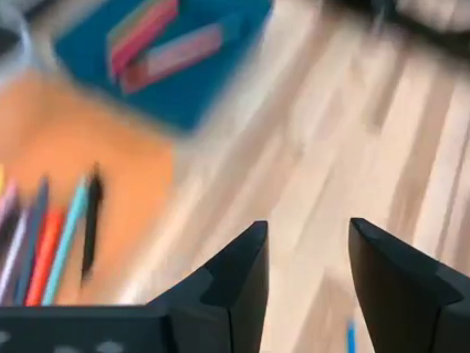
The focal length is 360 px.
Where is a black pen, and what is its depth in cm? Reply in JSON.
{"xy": [95, 193], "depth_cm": 39.9}
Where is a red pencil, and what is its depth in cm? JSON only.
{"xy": [55, 214], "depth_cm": 38.0}
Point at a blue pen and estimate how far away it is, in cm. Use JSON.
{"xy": [77, 206], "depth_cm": 38.7}
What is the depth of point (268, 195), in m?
0.451
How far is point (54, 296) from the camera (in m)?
0.348
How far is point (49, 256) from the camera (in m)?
0.360
